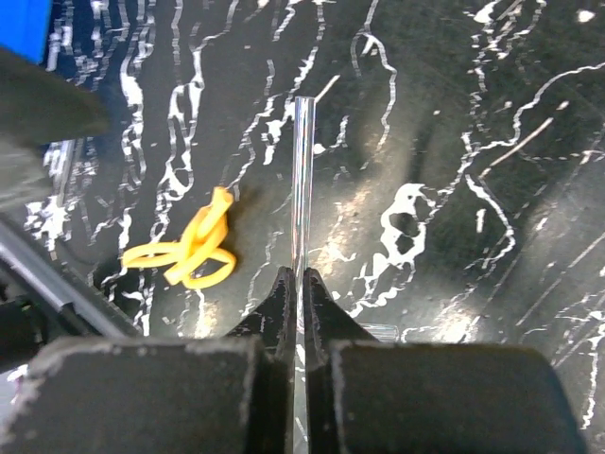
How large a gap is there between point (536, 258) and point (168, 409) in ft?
0.576

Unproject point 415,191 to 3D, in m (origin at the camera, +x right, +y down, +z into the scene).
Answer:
(0.054, -0.020, 0.185)

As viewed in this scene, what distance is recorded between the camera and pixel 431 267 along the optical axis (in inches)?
7.33

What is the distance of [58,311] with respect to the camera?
13.88 inches

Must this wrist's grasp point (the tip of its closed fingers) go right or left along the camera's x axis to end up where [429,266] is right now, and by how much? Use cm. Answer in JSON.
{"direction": "right", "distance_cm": 6.4}

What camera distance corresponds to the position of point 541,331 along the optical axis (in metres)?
0.167

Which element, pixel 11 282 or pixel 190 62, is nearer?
pixel 190 62

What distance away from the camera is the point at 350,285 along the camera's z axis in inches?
8.21

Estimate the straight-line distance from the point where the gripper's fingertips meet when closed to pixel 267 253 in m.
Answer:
0.086

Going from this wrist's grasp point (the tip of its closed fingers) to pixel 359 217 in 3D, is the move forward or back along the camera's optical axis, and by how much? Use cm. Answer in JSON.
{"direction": "forward", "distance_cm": 5.1}

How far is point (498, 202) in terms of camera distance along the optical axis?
0.168 meters

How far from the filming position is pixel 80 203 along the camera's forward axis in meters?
0.316

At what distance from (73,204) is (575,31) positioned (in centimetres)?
36.2

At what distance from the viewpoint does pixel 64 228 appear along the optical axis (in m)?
0.333

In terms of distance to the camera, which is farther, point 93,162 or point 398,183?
point 93,162

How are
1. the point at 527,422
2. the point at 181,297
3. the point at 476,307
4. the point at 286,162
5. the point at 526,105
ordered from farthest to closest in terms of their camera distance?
the point at 181,297 → the point at 286,162 → the point at 476,307 → the point at 526,105 → the point at 527,422

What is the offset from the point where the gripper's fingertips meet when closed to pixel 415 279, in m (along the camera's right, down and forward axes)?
(0.058, 0.006, 0.042)

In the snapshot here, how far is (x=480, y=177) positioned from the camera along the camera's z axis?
0.557 ft

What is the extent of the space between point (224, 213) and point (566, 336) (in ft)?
0.640

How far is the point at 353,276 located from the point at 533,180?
9.9 centimetres

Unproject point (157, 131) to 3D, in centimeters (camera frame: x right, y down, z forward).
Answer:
(-10.5, -7.0, 26.1)

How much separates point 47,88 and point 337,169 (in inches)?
5.17

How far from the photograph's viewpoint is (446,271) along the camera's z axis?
0.183 meters

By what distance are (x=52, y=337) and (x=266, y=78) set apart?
319 millimetres

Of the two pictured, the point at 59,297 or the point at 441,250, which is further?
the point at 59,297

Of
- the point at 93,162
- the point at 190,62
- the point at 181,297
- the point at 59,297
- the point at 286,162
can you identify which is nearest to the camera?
the point at 286,162

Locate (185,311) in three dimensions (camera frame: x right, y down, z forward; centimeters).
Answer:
(-9.0, 6.0, 27.5)
